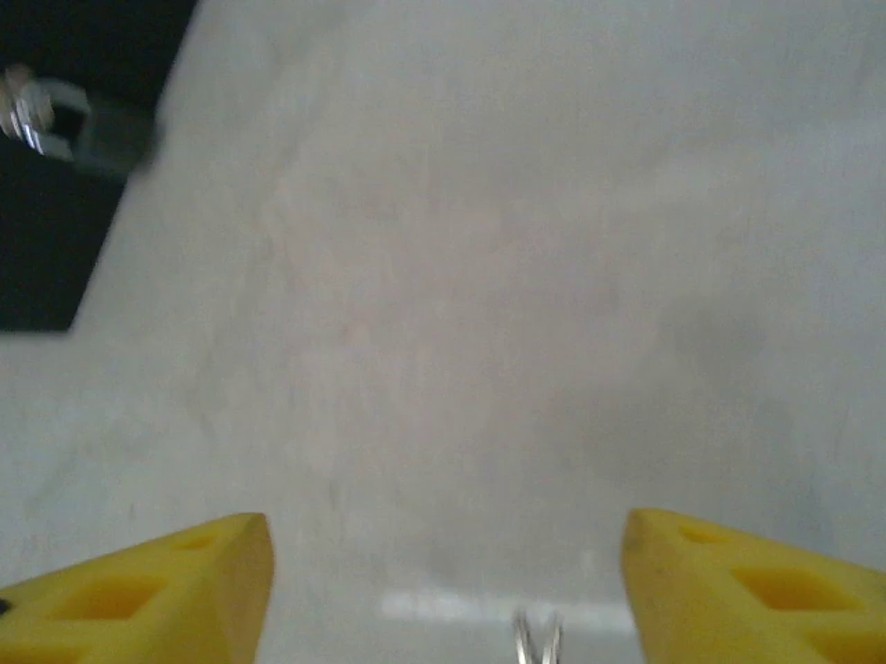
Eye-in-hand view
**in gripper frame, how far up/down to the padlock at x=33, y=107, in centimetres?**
up: 5.9

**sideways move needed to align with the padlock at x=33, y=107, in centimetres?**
left: 16.3

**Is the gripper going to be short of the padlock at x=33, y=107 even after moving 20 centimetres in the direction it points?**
No

